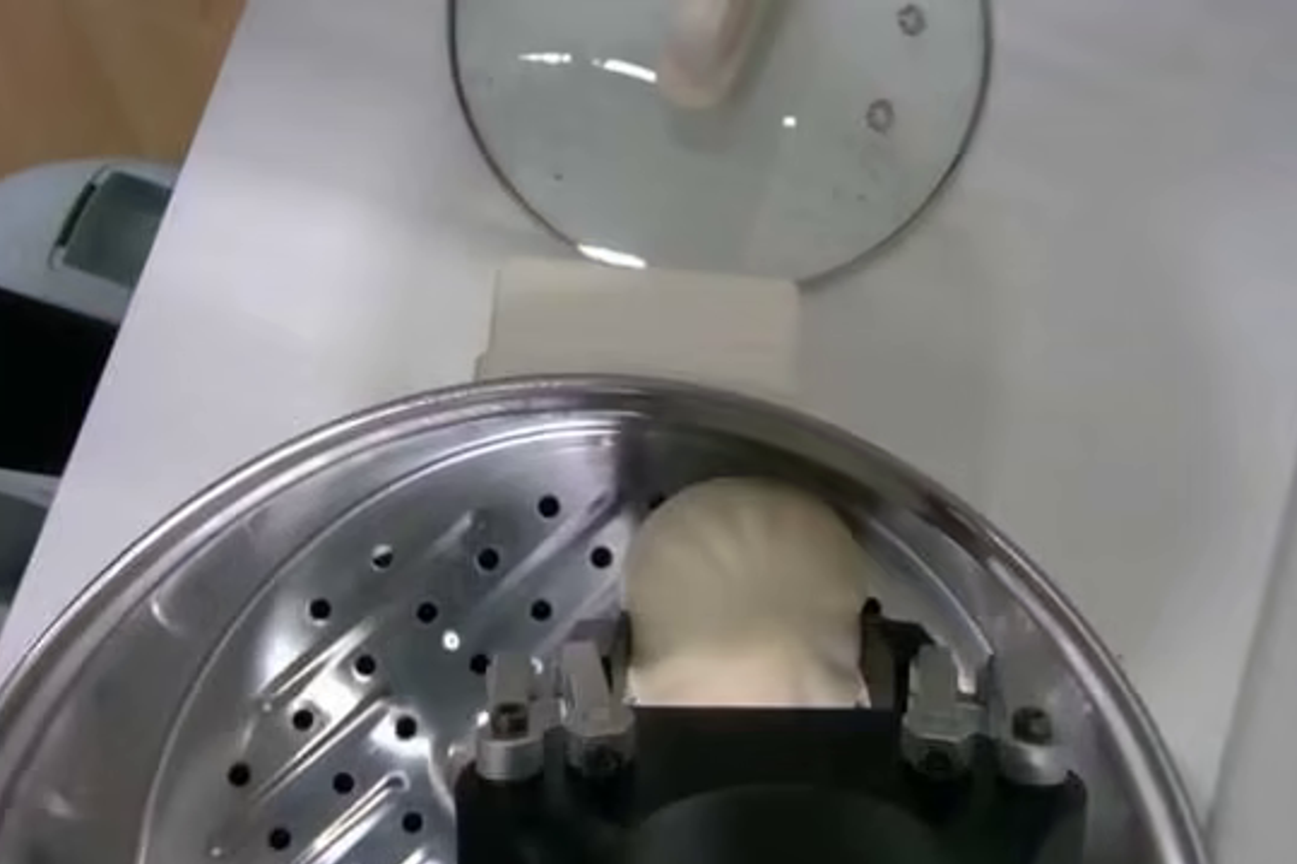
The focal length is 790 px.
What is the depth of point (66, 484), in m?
0.389
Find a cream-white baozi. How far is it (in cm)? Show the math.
Pixel: (744, 590)
Opposite edges: (624, 592), (869, 592)
Size in pixels = 869 - 624 = 245 px
True size ≈ 7.4 cm
Distance from the camera = focal length × true size / size in pixels = 790 × 7.4 / 245 = 23.9 cm
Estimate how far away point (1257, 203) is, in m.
0.416
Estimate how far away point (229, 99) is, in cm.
40.8
